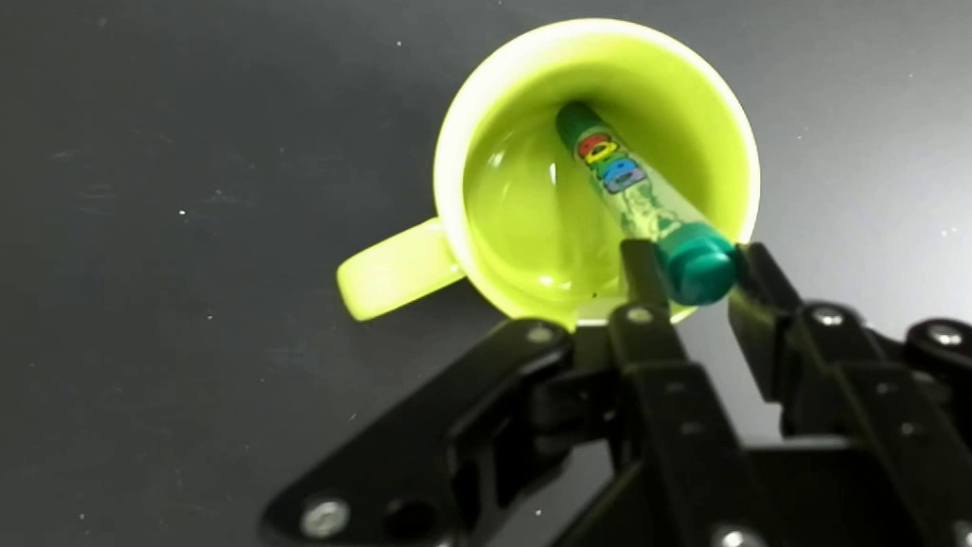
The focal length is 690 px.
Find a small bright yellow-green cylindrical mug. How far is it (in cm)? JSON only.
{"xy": [524, 233], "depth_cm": 26.8}
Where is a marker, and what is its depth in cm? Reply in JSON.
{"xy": [655, 212], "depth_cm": 18.1}
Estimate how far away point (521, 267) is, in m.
0.265
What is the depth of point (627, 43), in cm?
18.5
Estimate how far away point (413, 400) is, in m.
0.102
